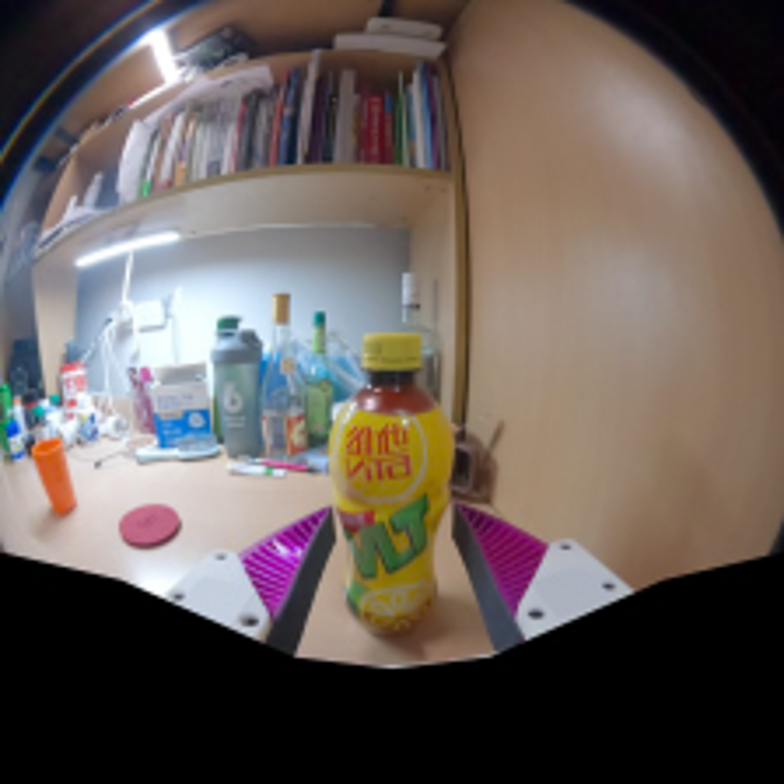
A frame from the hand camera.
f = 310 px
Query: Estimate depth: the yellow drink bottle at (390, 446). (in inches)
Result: ~5.4 in
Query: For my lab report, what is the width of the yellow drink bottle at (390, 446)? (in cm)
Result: ~5.7 cm
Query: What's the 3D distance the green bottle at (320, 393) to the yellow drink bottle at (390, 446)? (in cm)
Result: ~40.6 cm
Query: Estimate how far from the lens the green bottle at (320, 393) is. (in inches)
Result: ~20.6 in
